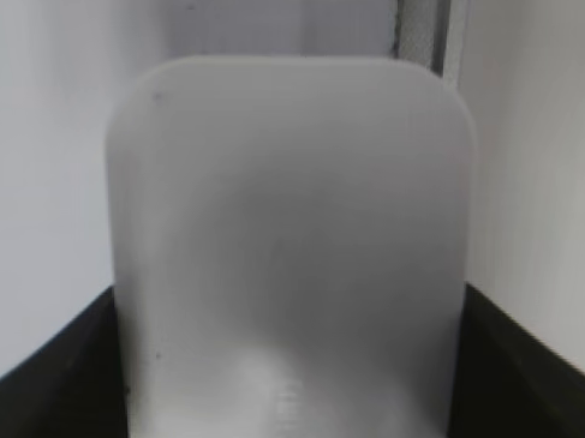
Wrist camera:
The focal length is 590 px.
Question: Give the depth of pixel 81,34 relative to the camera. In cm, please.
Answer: 16.6

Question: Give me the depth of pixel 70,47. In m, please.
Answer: 0.167

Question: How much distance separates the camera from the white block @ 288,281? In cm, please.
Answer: 10.8

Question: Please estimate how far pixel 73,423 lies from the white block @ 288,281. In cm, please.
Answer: 4.2

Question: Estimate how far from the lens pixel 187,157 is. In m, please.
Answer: 0.101

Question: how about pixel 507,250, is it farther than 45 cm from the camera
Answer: no

